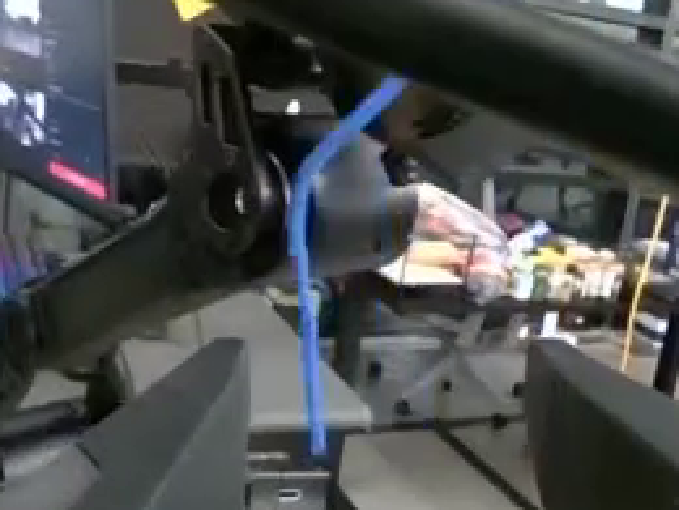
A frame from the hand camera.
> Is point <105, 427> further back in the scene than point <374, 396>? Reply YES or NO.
NO
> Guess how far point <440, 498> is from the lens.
Approximately 280.1 centimetres
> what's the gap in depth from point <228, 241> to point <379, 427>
Approximately 300.8 centimetres
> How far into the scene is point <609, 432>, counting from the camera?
Approximately 8.1 centimetres
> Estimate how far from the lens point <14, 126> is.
Approximately 102.6 centimetres
